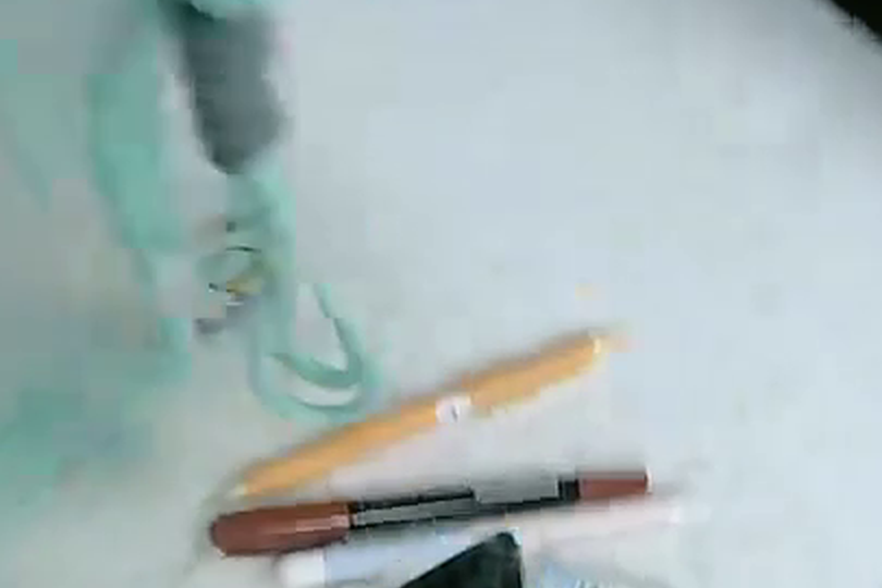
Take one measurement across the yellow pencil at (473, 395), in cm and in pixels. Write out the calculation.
Real span ≈ 14.3 cm
Edges: (238, 486), (616, 341)
Apparent span = √((616 − 238)² + (486 − 341)²) = 405 px
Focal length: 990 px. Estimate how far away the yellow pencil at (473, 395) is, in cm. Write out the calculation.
Distance from the camera = focal length × real span / apparent span = 990 × 14.3 / 405 = 35.0 cm
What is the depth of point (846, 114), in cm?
43.8
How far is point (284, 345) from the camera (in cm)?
33.8
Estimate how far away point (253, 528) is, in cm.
30.2
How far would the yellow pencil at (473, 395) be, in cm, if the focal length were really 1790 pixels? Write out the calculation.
Distance from the camera = focal length × real span / apparent span = 1790 × 14.3 / 405 = 63.2 cm
